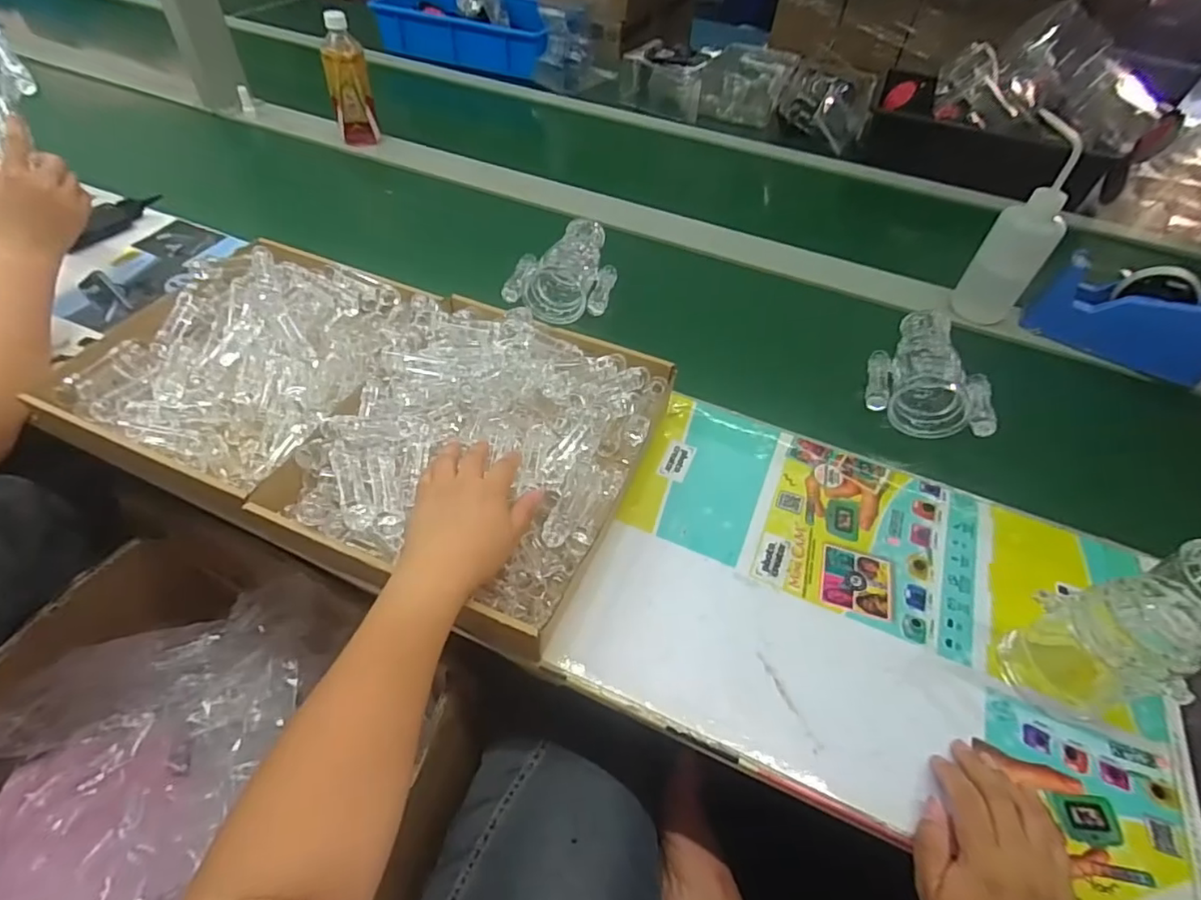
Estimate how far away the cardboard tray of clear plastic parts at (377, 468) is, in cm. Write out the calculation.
Edge pixels: (263, 481), (554, 616)
Real size: about 30.1 cm
Apparent size = sqrt((554 - 263)^2 + (616 - 481)^2) = 321 px
Focal length: about 580 px
Distance from the camera = focal length * real size / apparent size = 580 * 30.1 / 321 = 54.4 cm
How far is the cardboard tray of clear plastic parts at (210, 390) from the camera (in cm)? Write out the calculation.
Edge pixels: (48, 399), (414, 291)
Real size: about 39.4 cm
Apparent size = sqrt((414 - 48)^2 + (399 - 291)^2) = 382 px
Distance from the camera = focal length * real size / apparent size = 580 * 39.4 / 382 = 59.8 cm
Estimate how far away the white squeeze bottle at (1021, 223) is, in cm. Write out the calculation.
Edge pixels: (1072, 127), (978, 325)
Real size: about 27.2 cm
Apparent size = sqrt((1072 - 978)^2 + (325 - 127)^2) = 219 px
Distance from the camera = focal length * real size / apparent size = 580 * 27.2 / 219 = 72.0 cm
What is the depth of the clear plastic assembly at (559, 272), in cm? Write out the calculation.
Edge pixels: (504, 282), (616, 282)
Real size: about 14.7 cm
Apparent size = 616 - 504 = 112 px
Distance from the camera = focal length * real size / apparent size = 580 * 14.7 / 112 = 76.1 cm
